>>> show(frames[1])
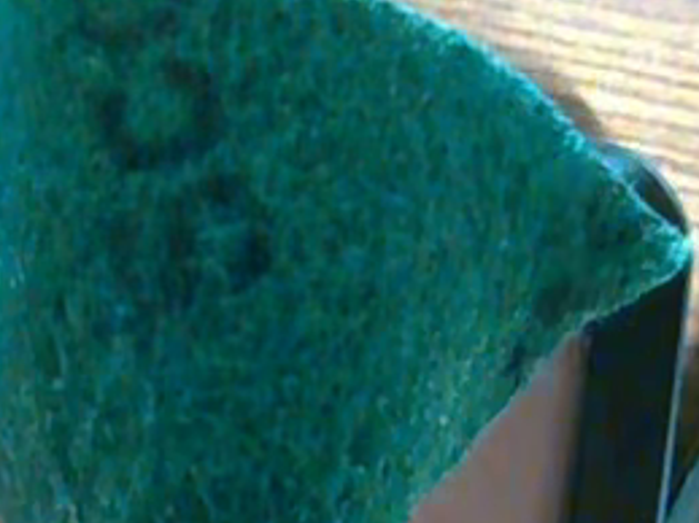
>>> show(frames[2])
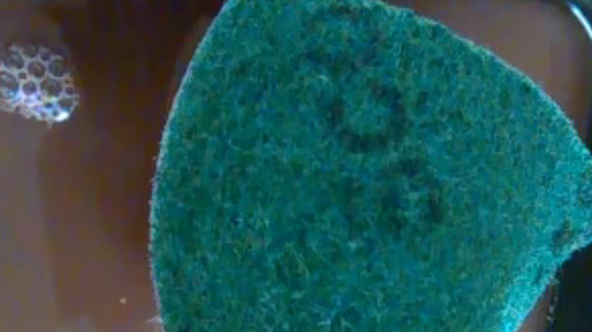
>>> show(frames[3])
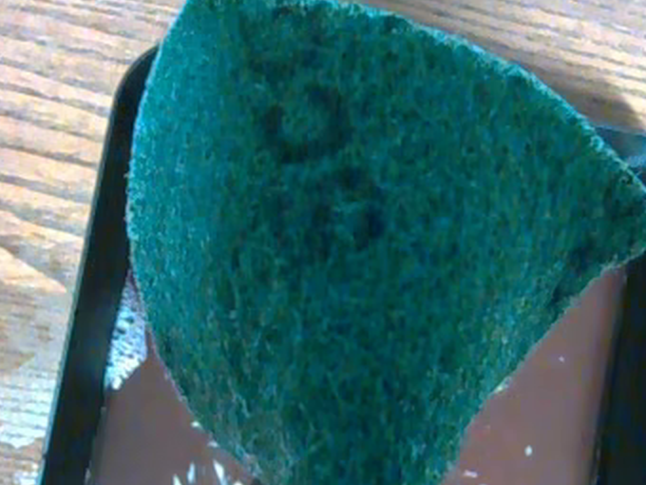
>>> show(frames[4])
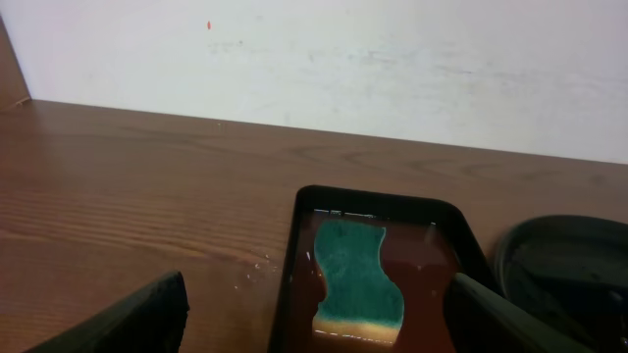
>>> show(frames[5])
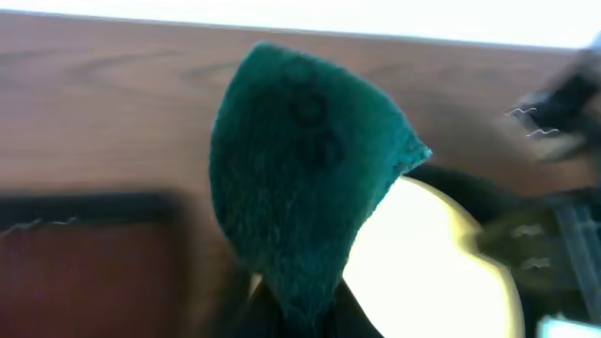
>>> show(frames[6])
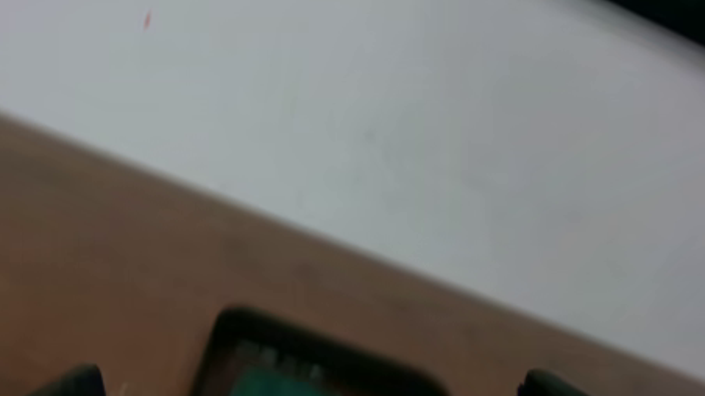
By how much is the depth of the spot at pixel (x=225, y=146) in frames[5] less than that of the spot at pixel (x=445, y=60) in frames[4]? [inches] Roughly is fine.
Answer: 18 inches.
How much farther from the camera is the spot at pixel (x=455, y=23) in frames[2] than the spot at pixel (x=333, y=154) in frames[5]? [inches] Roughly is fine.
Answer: 3 inches.
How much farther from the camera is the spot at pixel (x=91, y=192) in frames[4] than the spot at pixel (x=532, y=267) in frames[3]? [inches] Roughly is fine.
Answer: 12 inches.
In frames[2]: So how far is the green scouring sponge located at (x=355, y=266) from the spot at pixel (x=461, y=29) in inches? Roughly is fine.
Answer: 3 inches.
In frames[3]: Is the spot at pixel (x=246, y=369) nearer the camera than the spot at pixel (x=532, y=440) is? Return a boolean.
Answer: True
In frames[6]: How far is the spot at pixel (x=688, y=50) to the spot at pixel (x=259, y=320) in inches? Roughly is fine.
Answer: 21 inches.
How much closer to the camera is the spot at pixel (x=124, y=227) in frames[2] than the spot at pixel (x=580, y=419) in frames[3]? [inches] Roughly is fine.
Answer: 3 inches.
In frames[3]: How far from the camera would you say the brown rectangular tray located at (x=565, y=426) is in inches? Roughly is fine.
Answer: 9 inches.
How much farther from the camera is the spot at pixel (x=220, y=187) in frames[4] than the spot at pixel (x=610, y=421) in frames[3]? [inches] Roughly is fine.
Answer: 8 inches.
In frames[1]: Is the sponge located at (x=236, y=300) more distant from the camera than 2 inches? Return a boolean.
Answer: True
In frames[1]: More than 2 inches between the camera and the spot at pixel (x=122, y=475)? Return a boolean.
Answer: True
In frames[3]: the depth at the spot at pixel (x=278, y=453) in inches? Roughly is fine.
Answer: 3 inches.
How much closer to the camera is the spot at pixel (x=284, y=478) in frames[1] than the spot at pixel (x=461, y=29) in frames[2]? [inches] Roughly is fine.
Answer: 3 inches.
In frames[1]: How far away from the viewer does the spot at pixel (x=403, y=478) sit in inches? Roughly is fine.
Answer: 3 inches.
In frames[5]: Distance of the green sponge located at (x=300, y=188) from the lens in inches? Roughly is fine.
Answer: 3 inches.
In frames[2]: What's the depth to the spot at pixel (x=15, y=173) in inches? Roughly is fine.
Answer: 5 inches.
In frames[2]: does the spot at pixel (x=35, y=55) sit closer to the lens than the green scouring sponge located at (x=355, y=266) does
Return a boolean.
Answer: False
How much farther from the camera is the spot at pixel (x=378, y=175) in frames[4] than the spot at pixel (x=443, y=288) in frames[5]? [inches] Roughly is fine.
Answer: 10 inches.
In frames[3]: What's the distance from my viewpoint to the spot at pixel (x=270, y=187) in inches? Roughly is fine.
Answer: 3 inches.
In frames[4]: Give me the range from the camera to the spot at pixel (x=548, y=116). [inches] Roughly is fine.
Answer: 23 inches.
